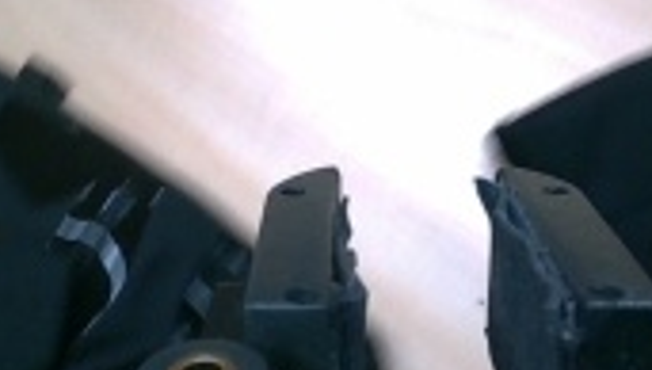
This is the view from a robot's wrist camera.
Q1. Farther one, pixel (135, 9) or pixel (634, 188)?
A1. Pixel (135, 9).

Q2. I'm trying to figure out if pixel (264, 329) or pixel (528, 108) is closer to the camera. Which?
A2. Pixel (264, 329).

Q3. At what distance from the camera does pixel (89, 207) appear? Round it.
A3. 22 centimeters.

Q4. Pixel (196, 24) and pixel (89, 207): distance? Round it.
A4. 8 centimeters.

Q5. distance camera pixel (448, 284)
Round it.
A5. 21 centimeters.

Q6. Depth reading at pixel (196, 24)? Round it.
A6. 27 centimeters.

